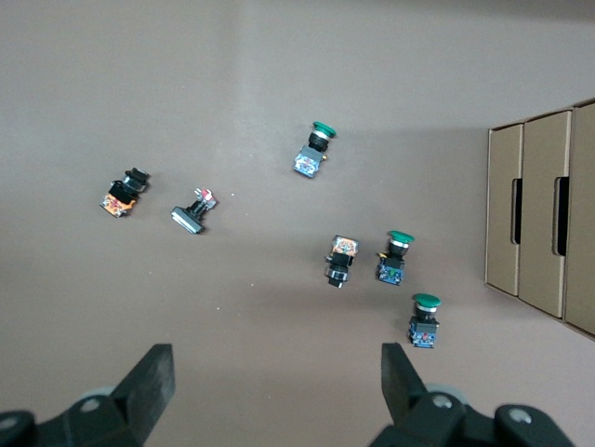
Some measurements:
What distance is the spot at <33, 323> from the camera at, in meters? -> about 0.572 m
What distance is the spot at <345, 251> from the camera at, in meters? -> about 0.537 m
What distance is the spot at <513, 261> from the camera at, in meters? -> about 0.489 m
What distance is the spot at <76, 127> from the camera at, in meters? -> about 0.543 m
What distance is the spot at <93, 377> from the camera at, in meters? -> about 0.581 m
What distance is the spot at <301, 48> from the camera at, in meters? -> about 0.534 m
